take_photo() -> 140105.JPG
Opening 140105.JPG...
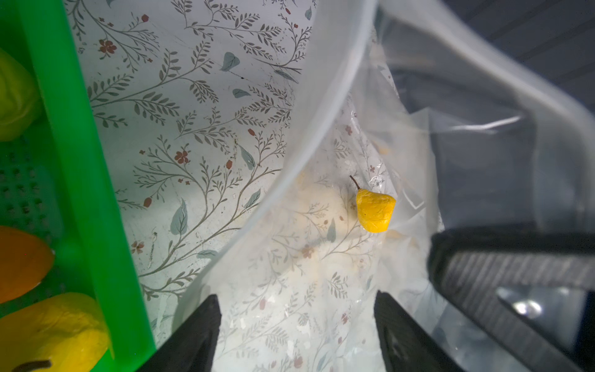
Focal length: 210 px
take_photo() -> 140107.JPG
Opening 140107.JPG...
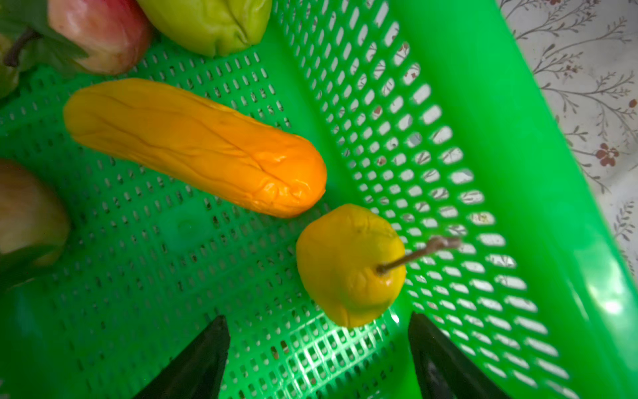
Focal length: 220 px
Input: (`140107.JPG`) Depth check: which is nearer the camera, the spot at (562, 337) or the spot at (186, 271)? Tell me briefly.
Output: It's the spot at (562, 337).
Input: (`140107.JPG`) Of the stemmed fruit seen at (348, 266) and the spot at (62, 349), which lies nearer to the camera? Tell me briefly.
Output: That's the stemmed fruit seen at (348, 266).
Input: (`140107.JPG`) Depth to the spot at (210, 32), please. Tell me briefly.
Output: Close to 11 centimeters.
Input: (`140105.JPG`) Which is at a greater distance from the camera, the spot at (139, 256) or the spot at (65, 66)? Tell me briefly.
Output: the spot at (139, 256)
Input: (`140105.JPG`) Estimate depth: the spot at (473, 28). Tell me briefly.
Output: Depth: 41 centimeters.
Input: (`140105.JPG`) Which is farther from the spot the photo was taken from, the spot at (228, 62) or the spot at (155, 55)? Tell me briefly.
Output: The spot at (228, 62) lies farther out.
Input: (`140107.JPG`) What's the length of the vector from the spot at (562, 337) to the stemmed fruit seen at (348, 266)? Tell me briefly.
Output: About 7 centimeters, straight-line.
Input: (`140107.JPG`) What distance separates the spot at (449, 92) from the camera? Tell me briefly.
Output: Roughly 7 centimeters from the viewpoint.
